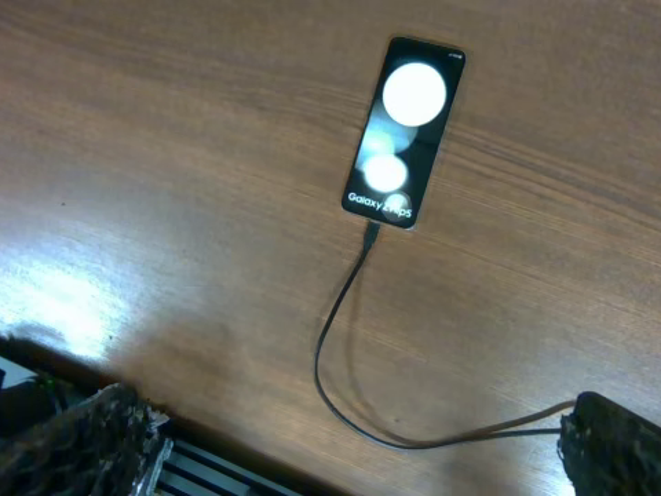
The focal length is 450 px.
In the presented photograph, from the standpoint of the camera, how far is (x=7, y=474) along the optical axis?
0.207ft

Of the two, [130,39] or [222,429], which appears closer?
[222,429]

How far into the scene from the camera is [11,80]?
508 mm

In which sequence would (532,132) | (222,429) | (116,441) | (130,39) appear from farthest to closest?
(130,39) > (222,429) > (532,132) > (116,441)

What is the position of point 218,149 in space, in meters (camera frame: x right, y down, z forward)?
(-0.109, -0.097, 0.448)

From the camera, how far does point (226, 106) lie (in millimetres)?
448

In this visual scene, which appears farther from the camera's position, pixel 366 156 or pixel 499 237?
pixel 366 156

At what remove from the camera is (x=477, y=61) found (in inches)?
15.42

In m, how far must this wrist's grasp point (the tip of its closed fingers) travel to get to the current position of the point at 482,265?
0.320

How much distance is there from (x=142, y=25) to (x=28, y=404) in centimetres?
38.0

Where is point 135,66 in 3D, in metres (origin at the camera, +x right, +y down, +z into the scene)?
(-0.200, -0.187, 0.473)

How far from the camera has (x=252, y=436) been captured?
43.3 centimetres

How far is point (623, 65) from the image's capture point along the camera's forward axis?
0.363m

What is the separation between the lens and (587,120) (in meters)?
0.368

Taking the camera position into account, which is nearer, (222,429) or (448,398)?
(448,398)

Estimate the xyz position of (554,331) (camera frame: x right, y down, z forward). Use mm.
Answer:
(193, 72, 371)

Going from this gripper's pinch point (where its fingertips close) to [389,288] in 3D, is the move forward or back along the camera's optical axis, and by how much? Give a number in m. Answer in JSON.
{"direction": "forward", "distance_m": 0.311}

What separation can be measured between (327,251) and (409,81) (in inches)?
6.78

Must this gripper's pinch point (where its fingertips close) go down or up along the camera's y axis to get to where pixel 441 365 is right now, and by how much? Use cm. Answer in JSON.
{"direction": "down", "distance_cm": 7.0}

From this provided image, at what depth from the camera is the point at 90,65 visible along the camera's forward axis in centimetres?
48.5

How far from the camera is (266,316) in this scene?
1.418 feet

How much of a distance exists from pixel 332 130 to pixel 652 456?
387 mm

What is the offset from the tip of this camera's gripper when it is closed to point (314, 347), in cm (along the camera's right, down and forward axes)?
(-2.0, 5.9, 32.6)

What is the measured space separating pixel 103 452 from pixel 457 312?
0.344 metres

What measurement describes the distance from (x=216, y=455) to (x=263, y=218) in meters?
0.230

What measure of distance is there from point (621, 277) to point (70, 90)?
57.0 cm

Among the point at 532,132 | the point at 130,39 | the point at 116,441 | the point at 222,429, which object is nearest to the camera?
the point at 116,441
